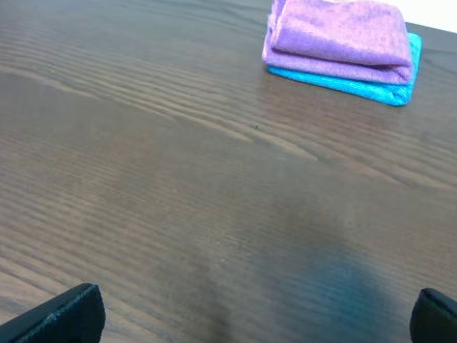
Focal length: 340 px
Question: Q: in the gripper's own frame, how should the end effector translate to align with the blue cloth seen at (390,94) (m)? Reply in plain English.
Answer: Needs 0.142 m to the right and 0.001 m up to point at the blue cloth seen at (390,94).

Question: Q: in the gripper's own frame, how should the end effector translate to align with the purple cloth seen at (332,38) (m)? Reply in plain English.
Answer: Needs 0.076 m to the right and 0.055 m up to point at the purple cloth seen at (332,38).

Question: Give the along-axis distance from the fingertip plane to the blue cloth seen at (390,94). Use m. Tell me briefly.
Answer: 0.288 m ahead.

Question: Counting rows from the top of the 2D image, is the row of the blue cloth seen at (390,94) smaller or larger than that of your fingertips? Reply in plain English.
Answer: The row number is smaller for the blue cloth seen at (390,94).

